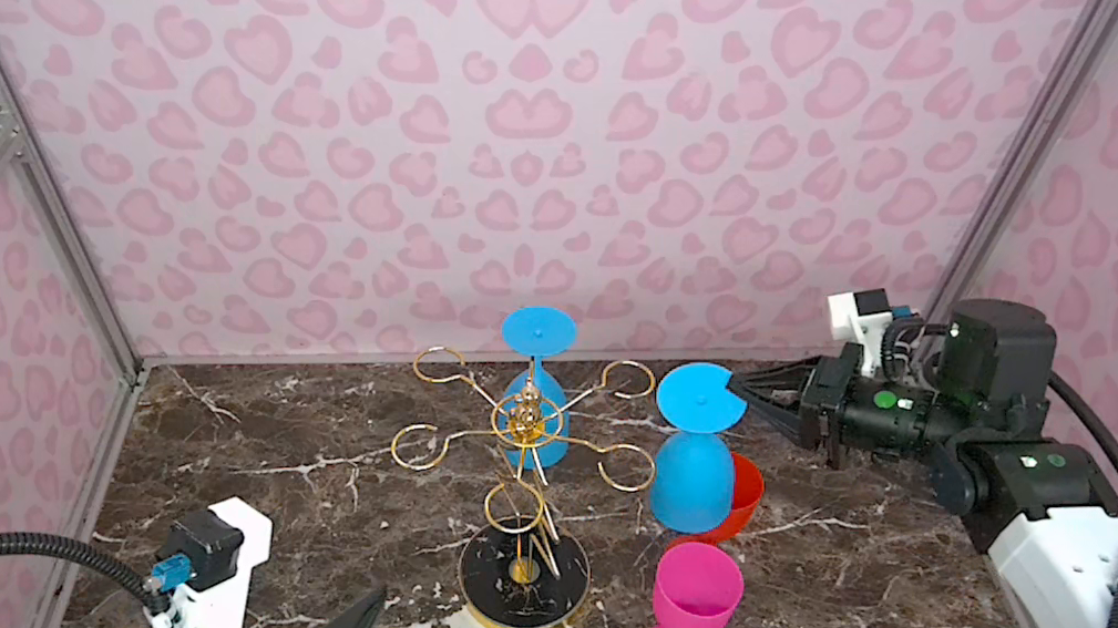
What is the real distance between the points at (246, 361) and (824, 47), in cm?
86.6
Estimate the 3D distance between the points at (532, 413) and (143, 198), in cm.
63.4
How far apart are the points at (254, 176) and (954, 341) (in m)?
0.806
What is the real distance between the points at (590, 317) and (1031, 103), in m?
0.583
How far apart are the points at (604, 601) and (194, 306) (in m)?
0.713
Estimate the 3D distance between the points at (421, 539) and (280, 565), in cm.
17.4
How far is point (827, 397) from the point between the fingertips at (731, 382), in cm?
10.3
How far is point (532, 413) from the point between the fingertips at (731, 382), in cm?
17.7
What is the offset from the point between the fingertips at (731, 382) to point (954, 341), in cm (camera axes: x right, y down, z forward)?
11.7, -2.2, -13.3
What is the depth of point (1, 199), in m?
0.973
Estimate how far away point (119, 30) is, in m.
0.898
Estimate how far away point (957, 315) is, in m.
0.579
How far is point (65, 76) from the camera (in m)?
0.936
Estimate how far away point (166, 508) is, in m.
1.070
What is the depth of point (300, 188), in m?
1.051
